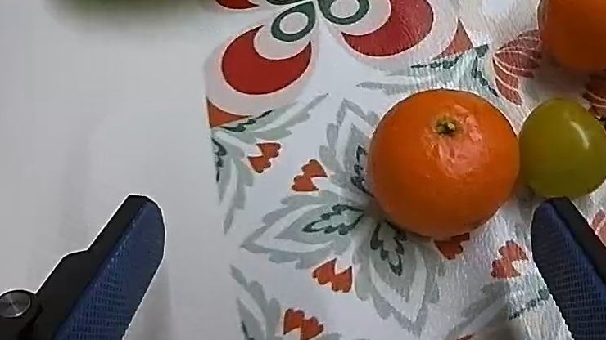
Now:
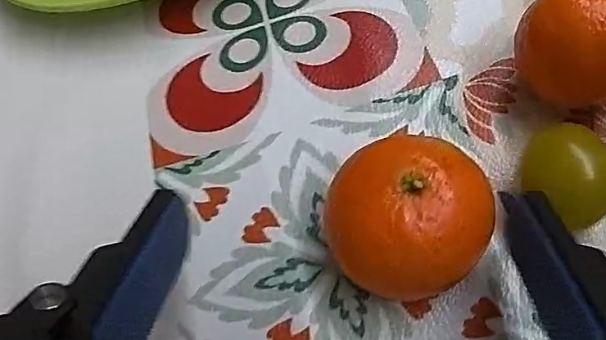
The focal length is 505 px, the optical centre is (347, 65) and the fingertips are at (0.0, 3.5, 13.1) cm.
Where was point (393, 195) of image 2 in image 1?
[429, 136]
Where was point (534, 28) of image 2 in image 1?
[554, 0]
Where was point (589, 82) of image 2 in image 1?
[605, 48]
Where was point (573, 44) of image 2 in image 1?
[590, 13]
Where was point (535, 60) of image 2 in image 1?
[556, 29]
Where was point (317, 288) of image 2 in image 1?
[359, 231]
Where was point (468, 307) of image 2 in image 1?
[495, 249]
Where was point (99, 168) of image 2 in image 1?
[157, 130]
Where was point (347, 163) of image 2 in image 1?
[387, 115]
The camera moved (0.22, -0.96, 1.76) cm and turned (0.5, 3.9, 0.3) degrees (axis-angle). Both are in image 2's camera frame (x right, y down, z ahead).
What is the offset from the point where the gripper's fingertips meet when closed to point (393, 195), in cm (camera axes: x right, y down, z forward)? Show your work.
In image 1: (429, 136)
Lens distortion: small
With the camera's turn undone = (429, 136) rotated by (-0.5, -3.9, -0.3) degrees = (395, 140)
Disparity in y = 140 - 195 = -55 px
Pixels from centre = 140 - 65 = 75 px
Depth = (focal length · move down - pixels from centre · move ahead) / disparity = (505 · (-0.96) - 75 · 1.76) / (-55) = (-484.8 - 132) / (-55) = -616.8 / (-55) = 11.2 cm
Right of the camera = (x - centre x) · depth / focal length = (393 - 347) · 11.2 / 505 = 1.0 cm
Down from the camera = (y - centre y) · depth / focal length = (195 - 65) · 11.2 / 505 = 2.9 cm
From the fingertips = (right, down, depth) - fingertips = (1.0, 2.9, 11.2) - (0.0, 3.5, 13.1) = (1.0, -0.6, -1.9) cm
Between the fingers? yes
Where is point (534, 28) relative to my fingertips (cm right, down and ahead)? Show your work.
In image 1: (554, 0)
Lens distortion: too large to triangulate
Depth ≈ 13.4 cm
Right of the camera ≈ 5.2 cm
Down from the camera ≈ -1.1 cm
From the fingertips = (right, down, depth) - fingertips = (5.2, -1.1, 13.4) - (0.0, 3.5, 13.1) = (5.2, -4.6, 0.3) cm
Between the fingers? no
